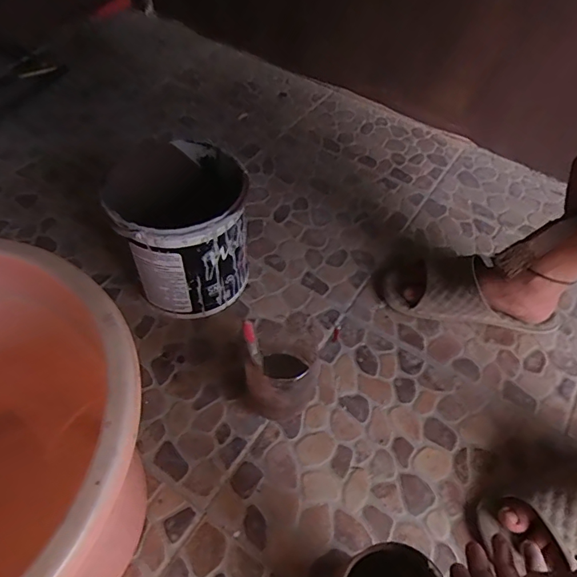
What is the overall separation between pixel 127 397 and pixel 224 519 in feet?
0.952

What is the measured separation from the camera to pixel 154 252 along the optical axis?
562 millimetres

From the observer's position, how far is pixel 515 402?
0.624 meters

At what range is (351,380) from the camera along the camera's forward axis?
62.9 cm

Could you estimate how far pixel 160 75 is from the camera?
1.151 m

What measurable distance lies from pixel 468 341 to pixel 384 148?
1.620ft

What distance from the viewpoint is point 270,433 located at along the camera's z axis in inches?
22.76

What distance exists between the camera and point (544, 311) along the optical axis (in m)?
0.670

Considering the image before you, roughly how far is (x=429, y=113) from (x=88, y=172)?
2.459 ft

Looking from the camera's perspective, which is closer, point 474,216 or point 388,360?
point 388,360

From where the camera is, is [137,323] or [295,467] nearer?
[295,467]

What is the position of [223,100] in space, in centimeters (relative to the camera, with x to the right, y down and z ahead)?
(-15.4, -44.4, 106.3)

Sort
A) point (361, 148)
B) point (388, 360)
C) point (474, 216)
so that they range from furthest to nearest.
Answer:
point (361, 148) > point (474, 216) > point (388, 360)

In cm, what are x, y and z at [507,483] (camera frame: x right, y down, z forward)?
(26.8, 23.8, 55.2)

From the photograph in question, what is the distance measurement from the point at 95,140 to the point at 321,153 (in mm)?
481

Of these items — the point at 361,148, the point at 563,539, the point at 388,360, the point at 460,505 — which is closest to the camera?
the point at 563,539

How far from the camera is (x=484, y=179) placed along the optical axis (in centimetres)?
93.2

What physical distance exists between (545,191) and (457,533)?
0.715m

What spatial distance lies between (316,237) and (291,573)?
1.653 feet

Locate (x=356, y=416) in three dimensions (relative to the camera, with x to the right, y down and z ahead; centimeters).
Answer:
(9.0, 17.0, 59.6)

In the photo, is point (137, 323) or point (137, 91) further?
point (137, 91)

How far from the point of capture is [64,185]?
0.865m

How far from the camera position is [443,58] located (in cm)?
96.6
